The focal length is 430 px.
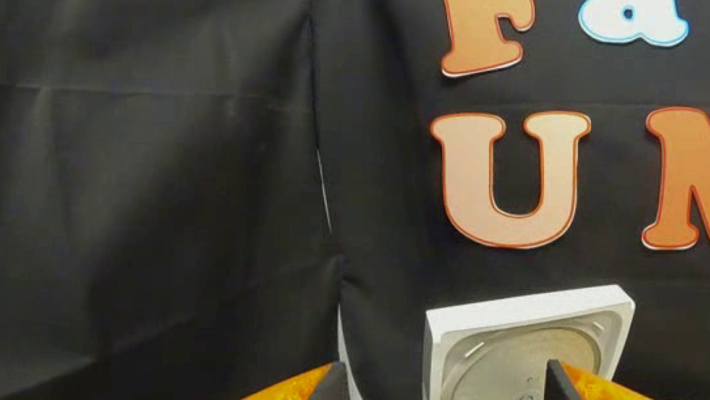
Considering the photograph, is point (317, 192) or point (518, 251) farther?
point (317, 192)

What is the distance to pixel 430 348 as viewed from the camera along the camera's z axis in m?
0.33

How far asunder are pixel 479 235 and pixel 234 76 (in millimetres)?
585

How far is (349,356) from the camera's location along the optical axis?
1.01m

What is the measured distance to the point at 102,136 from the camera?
0.50 meters

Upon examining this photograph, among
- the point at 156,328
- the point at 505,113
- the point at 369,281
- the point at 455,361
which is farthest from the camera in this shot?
the point at 369,281

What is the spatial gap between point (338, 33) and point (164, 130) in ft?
1.67

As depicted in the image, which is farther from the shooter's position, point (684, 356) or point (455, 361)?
point (684, 356)

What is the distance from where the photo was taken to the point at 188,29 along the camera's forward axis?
628 millimetres

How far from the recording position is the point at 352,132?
2.967 ft

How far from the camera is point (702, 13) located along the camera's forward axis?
516mm

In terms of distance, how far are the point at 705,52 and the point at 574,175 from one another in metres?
0.40

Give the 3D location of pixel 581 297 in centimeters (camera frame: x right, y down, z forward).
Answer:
(20.9, 10.8, 34.2)

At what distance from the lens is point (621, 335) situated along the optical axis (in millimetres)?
337

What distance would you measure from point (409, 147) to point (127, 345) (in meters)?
0.69

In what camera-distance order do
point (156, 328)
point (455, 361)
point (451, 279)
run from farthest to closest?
point (451, 279) → point (156, 328) → point (455, 361)

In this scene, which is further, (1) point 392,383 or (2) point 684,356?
(1) point 392,383

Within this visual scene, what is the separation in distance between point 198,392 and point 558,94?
88.8cm

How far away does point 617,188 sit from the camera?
25.46 inches

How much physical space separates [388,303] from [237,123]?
56.1cm

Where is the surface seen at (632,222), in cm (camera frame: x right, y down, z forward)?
(50.0, 5.0, 63.8)

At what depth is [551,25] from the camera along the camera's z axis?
2.228ft

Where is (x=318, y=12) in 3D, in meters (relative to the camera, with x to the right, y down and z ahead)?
(-0.110, -0.511, 0.921)
